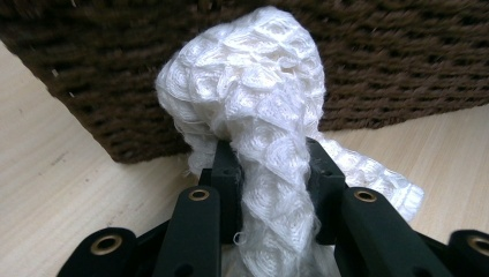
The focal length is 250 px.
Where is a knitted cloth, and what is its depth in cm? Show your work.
Location: (240, 83)
Endpoints: (188, 43), (317, 224)
Size in pixels = sqrt((317 - 188)^2 + (224 - 43)^2) = 222 px
Physical size ≈ 7.0 cm
Depth = focal length * physical size / size in pixels = 250 * 7.0 / 222 = 7.9 cm
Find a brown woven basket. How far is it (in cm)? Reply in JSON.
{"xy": [405, 49], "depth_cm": 13.4}
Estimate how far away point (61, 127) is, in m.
0.176
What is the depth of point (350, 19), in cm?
11.1
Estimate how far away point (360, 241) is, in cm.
5.8
